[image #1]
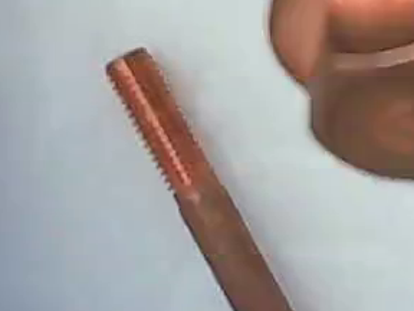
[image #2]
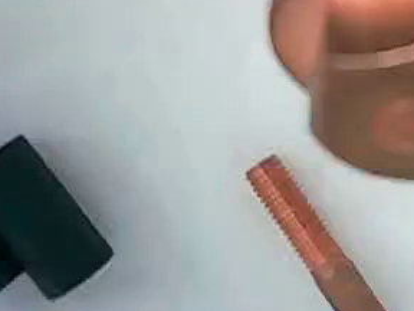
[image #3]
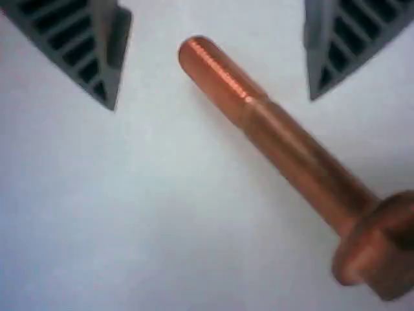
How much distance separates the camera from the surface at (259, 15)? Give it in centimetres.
The camera is 13.1 cm from the surface at (259, 15).

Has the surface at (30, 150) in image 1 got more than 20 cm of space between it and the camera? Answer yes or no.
Yes

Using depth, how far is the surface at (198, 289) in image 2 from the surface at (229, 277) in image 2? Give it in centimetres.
~1.5 cm

